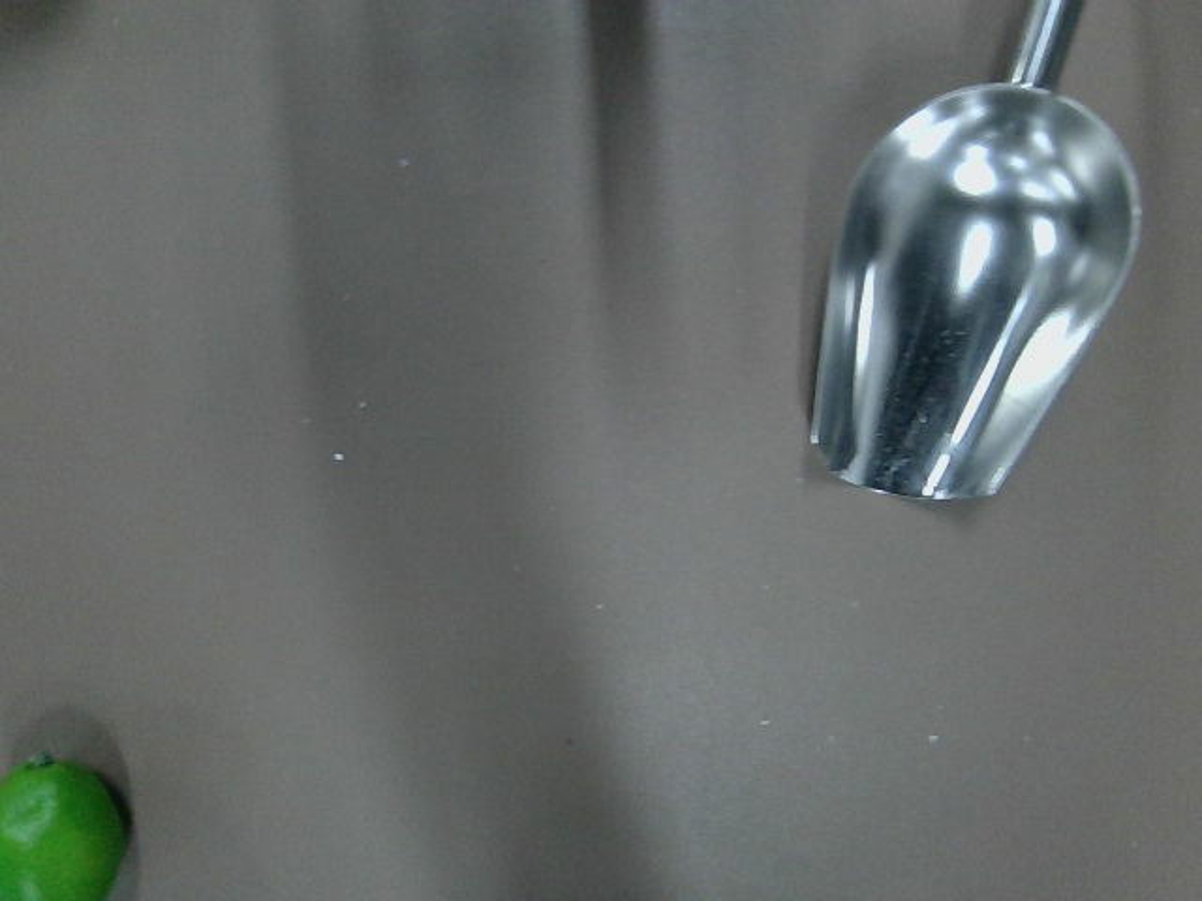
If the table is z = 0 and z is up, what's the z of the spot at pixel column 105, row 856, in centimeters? 2.4 cm
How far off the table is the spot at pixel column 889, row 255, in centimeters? 2.6 cm
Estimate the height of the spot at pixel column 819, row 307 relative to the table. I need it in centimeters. 0.0 cm
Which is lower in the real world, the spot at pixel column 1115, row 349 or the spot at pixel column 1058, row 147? the spot at pixel column 1115, row 349
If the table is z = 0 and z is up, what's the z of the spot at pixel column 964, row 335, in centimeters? 2.4 cm
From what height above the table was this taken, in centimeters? 34.1 cm
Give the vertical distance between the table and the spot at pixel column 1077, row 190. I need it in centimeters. 3.7 cm
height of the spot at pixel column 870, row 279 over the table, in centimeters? 2.4 cm
